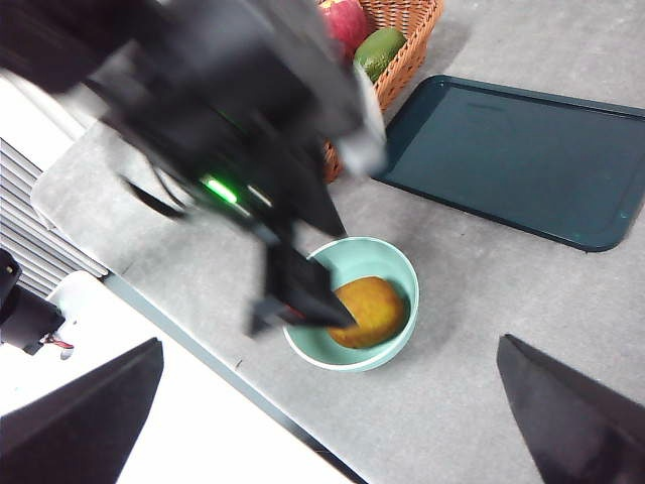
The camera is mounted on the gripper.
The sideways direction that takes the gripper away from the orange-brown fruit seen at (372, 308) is left.
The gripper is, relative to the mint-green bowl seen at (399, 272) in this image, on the left.
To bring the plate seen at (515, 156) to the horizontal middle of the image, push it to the left.
